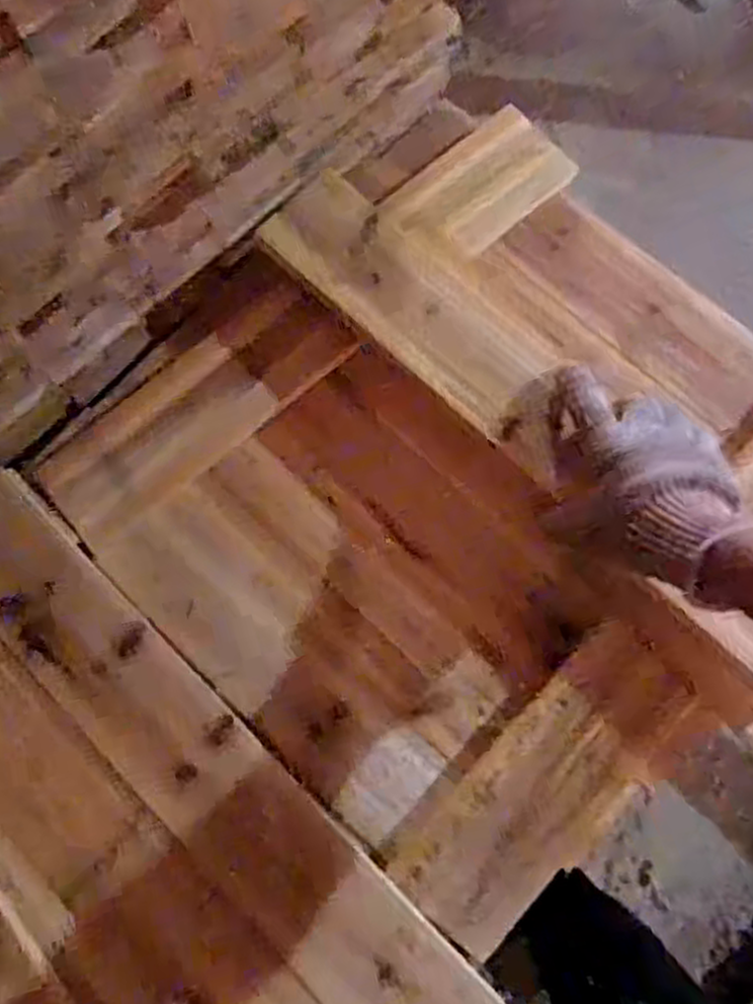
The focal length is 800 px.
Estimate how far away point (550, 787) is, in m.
0.564
